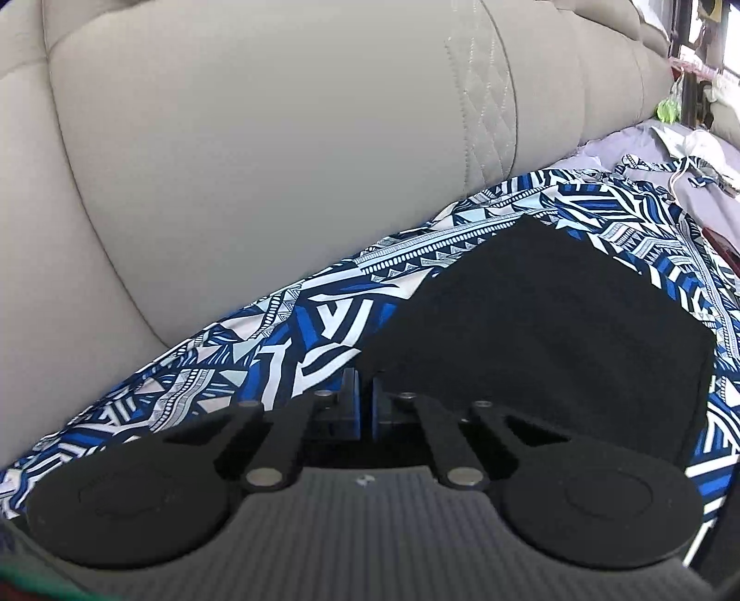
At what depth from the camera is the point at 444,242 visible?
0.27 metres

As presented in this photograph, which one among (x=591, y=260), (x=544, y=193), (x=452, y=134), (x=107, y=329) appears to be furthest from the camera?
(x=544, y=193)

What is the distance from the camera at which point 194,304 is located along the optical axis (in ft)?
0.75

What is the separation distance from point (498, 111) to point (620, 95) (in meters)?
0.54

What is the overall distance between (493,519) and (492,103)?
32.8 centimetres

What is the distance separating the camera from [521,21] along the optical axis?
276mm

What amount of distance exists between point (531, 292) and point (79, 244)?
30.2cm

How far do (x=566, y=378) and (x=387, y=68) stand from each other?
0.785 ft

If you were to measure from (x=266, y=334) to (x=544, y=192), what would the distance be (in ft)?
0.95

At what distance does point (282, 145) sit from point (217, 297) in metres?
0.12

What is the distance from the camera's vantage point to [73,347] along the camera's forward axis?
0.17 metres

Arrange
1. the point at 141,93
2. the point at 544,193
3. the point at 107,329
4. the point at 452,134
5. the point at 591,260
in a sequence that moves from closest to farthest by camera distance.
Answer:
1. the point at 141,93
2. the point at 107,329
3. the point at 591,260
4. the point at 452,134
5. the point at 544,193

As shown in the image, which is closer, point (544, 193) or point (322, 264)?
point (322, 264)

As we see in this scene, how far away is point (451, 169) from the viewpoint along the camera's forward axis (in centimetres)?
28.0

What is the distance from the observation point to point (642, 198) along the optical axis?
11.75 inches

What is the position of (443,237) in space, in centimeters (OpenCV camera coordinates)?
(6.1, -4.4, 26.9)

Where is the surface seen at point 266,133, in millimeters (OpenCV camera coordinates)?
(-65, -103, 200)

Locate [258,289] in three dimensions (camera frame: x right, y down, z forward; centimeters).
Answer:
(-8.0, -0.2, 24.6)

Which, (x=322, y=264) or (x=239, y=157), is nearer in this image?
(x=239, y=157)

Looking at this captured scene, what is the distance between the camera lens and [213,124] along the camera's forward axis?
183 mm

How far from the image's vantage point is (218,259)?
0.727 feet

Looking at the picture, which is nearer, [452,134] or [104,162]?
[104,162]

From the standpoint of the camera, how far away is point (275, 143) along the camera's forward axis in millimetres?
205
